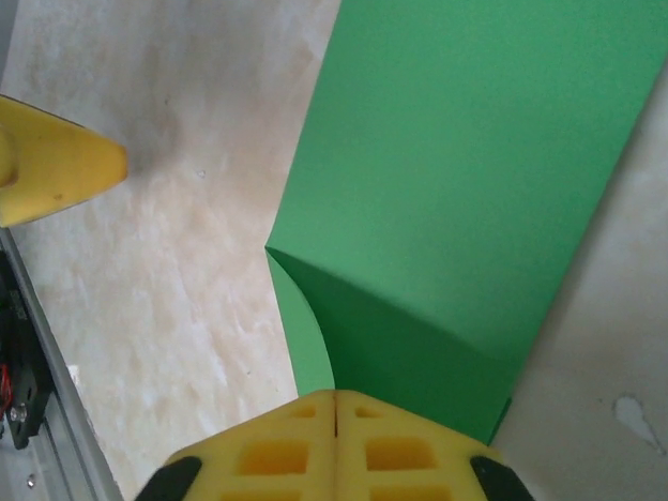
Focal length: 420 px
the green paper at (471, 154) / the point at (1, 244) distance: 19.1 in
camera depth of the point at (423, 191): 4.7 in
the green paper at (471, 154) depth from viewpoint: 4.3 in
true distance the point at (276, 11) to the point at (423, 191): 4.2 in
